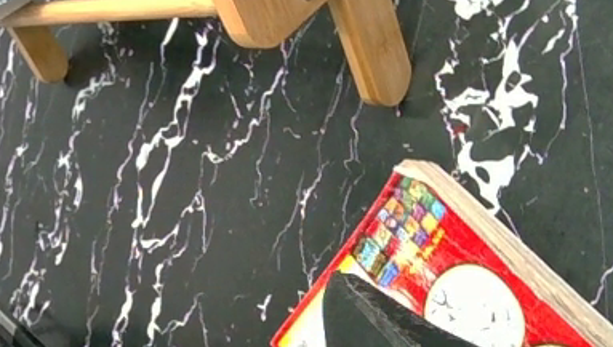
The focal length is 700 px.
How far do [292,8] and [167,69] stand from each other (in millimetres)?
218

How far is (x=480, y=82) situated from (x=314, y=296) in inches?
5.14

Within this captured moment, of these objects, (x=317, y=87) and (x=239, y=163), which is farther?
(x=239, y=163)

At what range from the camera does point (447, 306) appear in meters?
0.311

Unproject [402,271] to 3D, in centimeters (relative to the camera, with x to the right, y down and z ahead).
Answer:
(4.2, 4.5, 32.8)

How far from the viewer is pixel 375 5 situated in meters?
0.334

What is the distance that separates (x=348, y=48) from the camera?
336mm

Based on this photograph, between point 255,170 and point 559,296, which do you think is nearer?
point 559,296

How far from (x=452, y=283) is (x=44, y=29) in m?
0.407

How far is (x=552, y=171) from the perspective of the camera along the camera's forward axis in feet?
1.025

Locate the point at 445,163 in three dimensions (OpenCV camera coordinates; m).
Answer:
(0.064, -0.004, 0.344)

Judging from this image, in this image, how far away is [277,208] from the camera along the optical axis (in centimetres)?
40.8

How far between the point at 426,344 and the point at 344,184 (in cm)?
27.8

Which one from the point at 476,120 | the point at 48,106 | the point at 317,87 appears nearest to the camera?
the point at 476,120

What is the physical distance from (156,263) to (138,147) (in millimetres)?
89

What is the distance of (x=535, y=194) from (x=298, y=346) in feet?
0.449

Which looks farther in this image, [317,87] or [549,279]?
[317,87]

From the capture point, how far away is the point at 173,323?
17.85 inches

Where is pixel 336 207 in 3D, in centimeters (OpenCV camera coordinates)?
(1.5, 1.8, 38.0)

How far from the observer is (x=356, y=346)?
0.123 meters

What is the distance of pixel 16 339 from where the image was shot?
0.590 m

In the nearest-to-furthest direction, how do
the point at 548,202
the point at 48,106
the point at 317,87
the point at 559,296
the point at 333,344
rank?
1. the point at 333,344
2. the point at 559,296
3. the point at 548,202
4. the point at 317,87
5. the point at 48,106

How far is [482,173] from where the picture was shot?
0.333m
